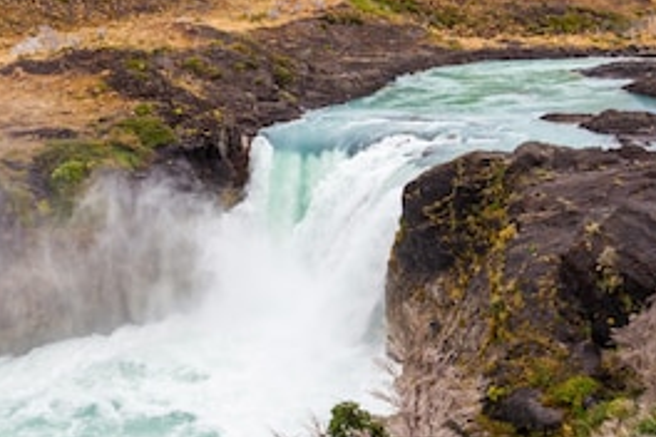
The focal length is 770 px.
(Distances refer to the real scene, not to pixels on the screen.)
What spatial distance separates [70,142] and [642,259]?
79.0ft

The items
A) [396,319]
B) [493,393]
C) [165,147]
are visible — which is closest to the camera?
[493,393]

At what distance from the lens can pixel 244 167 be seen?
3752cm

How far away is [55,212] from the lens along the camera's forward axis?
3097cm

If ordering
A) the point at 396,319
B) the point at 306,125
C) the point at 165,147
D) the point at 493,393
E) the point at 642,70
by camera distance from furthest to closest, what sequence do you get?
1. the point at 642,70
2. the point at 306,125
3. the point at 165,147
4. the point at 396,319
5. the point at 493,393

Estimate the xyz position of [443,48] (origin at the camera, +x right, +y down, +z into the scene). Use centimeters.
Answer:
(1064, -1610, 7348)

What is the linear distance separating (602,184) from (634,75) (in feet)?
134

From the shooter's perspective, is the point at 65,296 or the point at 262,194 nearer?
the point at 65,296

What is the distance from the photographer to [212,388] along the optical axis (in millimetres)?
27077

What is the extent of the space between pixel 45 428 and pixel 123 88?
68.7ft

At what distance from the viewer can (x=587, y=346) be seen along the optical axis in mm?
18802

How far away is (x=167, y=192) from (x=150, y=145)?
8.63 feet

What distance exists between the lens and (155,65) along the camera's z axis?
43958 mm

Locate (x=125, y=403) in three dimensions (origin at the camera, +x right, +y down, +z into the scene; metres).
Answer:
(-7.02, 6.33, 26.12)

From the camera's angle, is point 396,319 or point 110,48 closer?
point 396,319

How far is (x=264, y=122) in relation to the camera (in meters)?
43.3

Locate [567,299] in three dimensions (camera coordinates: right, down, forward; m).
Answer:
(5.92, 2.00, 19.80)

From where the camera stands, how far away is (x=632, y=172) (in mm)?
25322

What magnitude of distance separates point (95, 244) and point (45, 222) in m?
2.18

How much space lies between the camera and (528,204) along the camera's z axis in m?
24.1

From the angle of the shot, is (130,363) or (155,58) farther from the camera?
(155,58)

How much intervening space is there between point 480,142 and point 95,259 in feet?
59.4

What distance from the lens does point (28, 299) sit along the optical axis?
1163 inches
